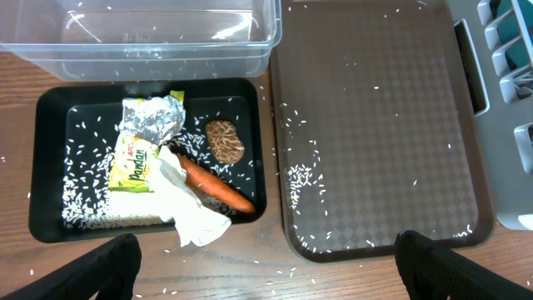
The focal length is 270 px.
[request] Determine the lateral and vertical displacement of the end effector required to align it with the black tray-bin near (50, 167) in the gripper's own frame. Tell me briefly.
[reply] Shift 27.3 cm to the left and 9.4 cm down.
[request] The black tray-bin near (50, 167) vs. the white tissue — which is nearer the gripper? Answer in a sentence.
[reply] If you compare the black tray-bin and the white tissue, the one nearest the gripper jaws is the white tissue.
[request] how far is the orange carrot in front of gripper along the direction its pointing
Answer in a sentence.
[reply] For the fingertips to be even with the orange carrot, the arm must advance 21.7 cm.
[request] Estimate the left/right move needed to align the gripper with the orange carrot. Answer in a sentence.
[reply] The lateral offset of the orange carrot from the gripper fingertips is 6.3 cm to the left.
